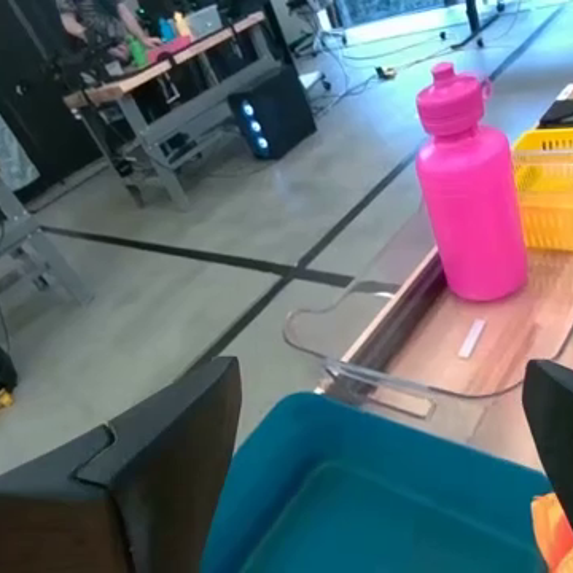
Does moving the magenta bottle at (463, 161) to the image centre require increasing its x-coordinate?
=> no
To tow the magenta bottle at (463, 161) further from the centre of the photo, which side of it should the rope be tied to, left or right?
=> right
